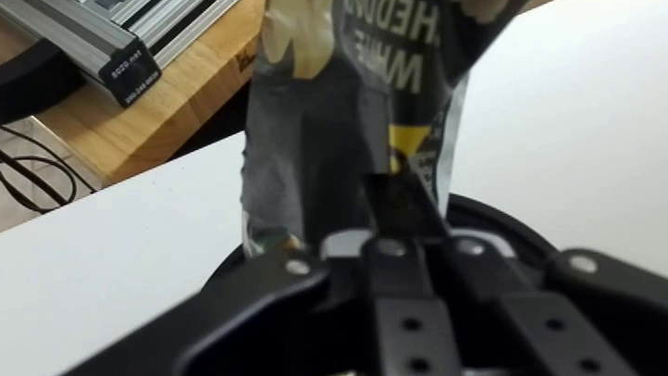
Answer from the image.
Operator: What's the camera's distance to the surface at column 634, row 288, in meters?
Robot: 0.120 meters.
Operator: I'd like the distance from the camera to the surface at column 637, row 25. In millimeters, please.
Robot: 409 millimeters.
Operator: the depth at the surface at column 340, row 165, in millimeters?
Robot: 178 millimeters.
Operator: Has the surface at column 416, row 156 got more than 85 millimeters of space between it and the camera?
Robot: Yes.
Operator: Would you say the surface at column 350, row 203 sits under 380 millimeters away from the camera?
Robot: Yes.
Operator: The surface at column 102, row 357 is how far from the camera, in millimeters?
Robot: 96 millimeters.
